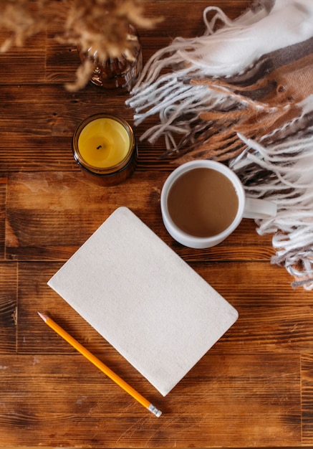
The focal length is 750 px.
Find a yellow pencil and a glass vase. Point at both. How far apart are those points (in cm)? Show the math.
Yellow pencil: pixel (100, 365), depth: about 85.4 cm
Glass vase: pixel (117, 67), depth: about 85.2 cm
Difference in the image plane: about 34.1 cm
Depth difference = 85.4 - 85.2 = 0.2 cm
Straight-line distance = sqrt(difference in the image plane^2 + depth difference^2) = sqrt(34.1^2 + 0.2^2) = 34.1 cm
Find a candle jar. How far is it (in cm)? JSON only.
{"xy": [105, 148], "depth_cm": 85.2}
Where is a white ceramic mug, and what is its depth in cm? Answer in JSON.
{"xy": [242, 208], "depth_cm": 81.3}
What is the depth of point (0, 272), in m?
0.880
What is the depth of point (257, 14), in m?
0.880
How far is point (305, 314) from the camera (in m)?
0.874
